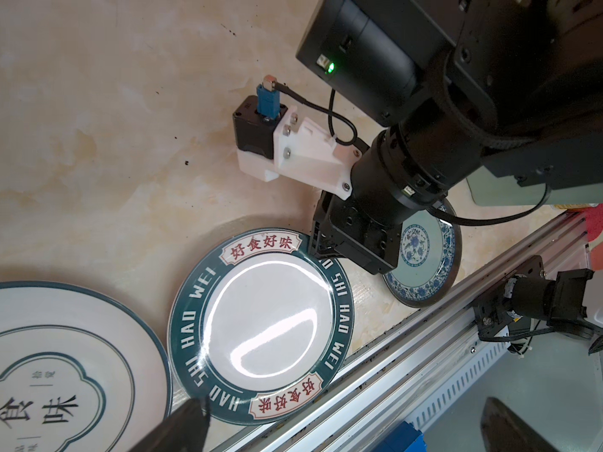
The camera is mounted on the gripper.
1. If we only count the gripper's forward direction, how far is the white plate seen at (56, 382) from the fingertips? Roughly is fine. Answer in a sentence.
The forward offset of the white plate seen at (56, 382) from the gripper's fingertips along the approach axis is 9 cm.
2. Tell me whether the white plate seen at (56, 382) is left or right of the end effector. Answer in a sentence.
The white plate seen at (56, 382) lies to the gripper's left.
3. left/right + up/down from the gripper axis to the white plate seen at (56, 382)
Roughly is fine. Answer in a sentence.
To line the gripper up with the white plate seen at (56, 382) in its own frame, it should move 22 cm to the left and 9 cm down.
